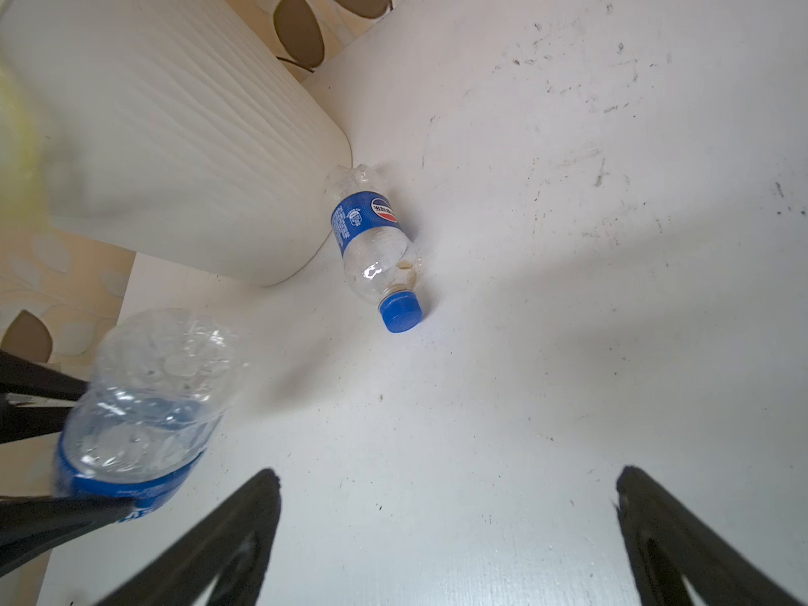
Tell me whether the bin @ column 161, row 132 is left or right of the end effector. I'm going with left.
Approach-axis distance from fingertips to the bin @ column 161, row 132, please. It's 20 cm.
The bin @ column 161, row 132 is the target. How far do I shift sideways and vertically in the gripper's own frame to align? Move 21 cm to the left and 8 cm up.
